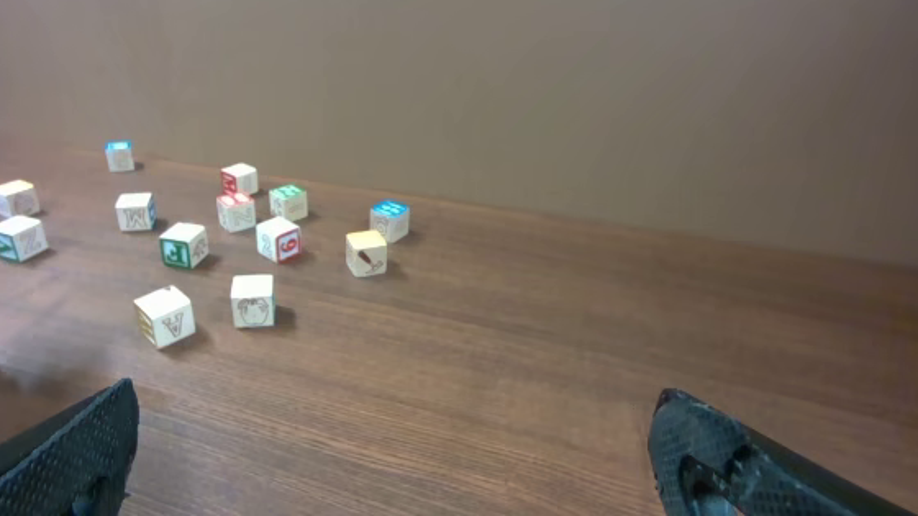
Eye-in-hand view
I need the distance between the fingertips and the green-and-white cube at column 182, row 239.
(a) 42.5 centimeters
(b) 22.4 centimeters
(a)
gripper pushed 10 centimeters where it points... still short of the cream cube at column 164, row 305?
(a) Yes
(b) No
(a)
How far apart sideways are the gripper tips and the cream cube at column 164, row 305, and in what direction?
(a) left: 16.8 centimeters
(b) right: 16.8 centimeters
(a)
